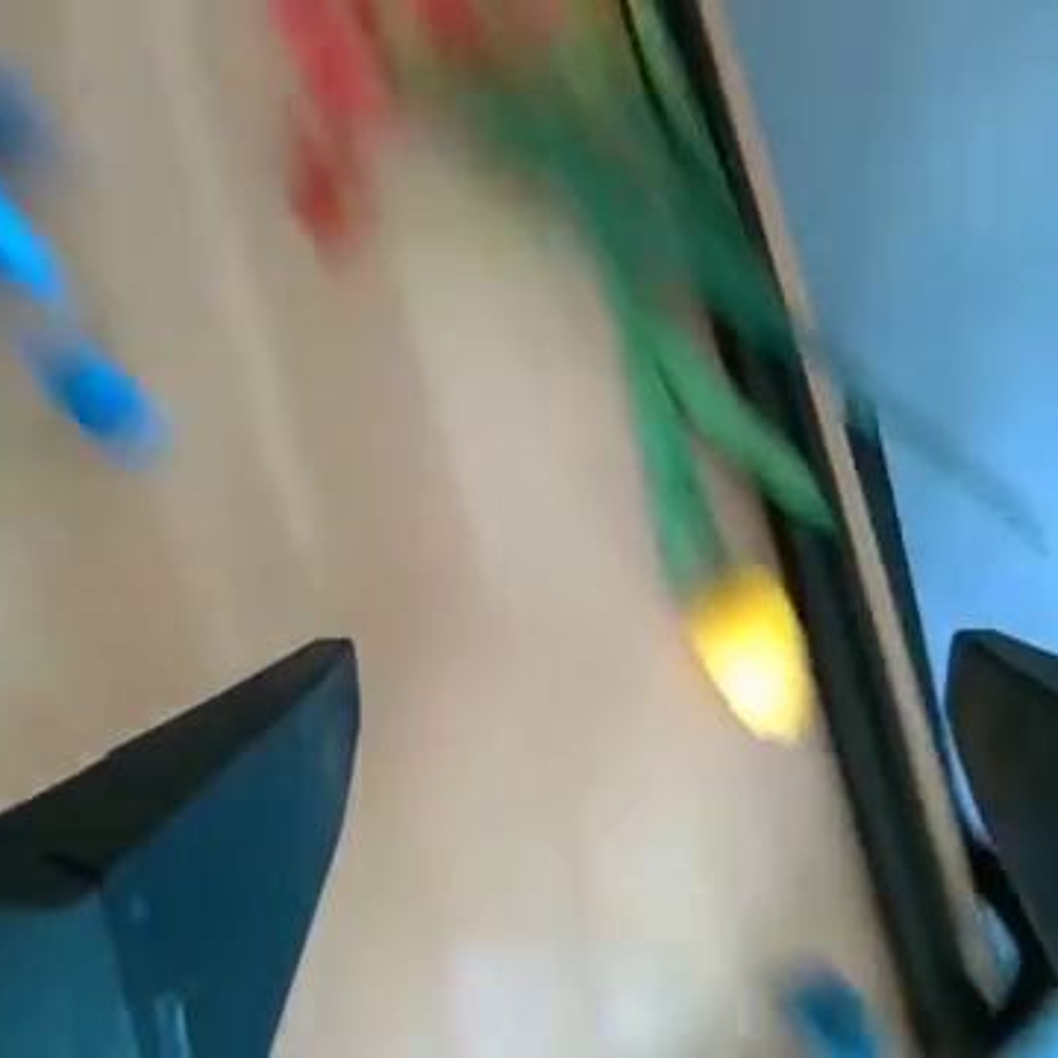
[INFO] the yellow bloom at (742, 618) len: 6 centimeters.
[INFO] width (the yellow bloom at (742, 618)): 3 centimeters.
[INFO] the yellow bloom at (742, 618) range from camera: 32 centimeters.
